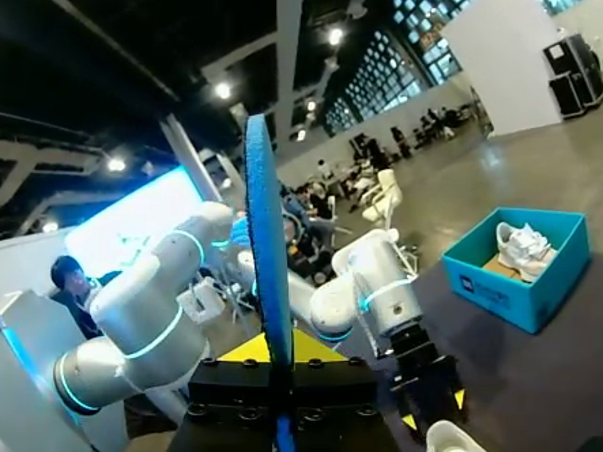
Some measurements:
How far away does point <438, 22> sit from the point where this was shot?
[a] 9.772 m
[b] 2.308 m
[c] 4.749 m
c
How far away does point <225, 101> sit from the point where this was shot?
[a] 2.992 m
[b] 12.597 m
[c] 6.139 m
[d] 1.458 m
c
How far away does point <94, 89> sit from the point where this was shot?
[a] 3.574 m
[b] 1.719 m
a
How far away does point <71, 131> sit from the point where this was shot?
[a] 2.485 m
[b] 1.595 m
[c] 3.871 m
c
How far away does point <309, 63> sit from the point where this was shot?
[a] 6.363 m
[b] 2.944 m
a
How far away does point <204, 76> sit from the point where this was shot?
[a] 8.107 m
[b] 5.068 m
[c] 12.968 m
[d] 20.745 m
b
